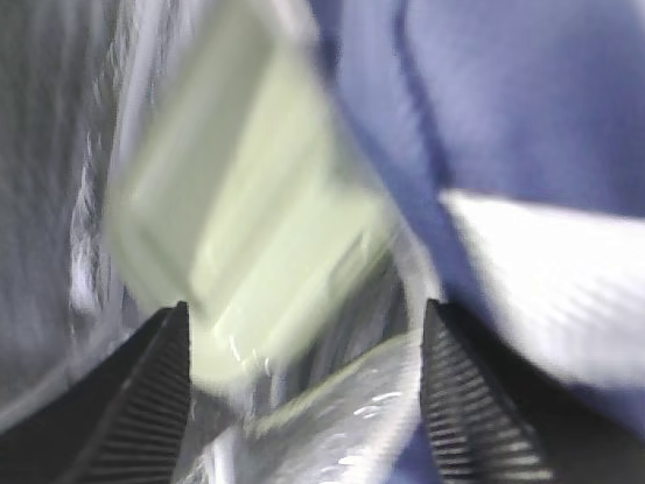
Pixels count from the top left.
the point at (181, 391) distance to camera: 11.2 centimetres
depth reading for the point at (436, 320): 11.1 centimetres
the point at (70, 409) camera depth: 8.0 centimetres
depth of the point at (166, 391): 10.3 centimetres
